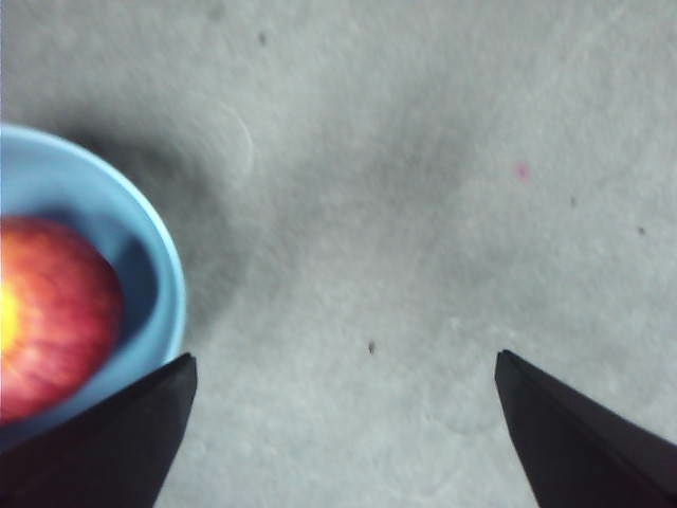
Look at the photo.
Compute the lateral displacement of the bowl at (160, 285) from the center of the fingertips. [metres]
For the bowl at (160, 285): 0.079 m to the left.
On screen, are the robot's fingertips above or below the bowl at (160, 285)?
The robot's fingertips appear below the bowl at (160, 285) in the frame.
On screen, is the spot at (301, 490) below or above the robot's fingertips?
In the image, the spot at (301, 490) is below the robot's fingertips.
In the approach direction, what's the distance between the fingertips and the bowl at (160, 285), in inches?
The bowl at (160, 285) is 3.1 in ahead.
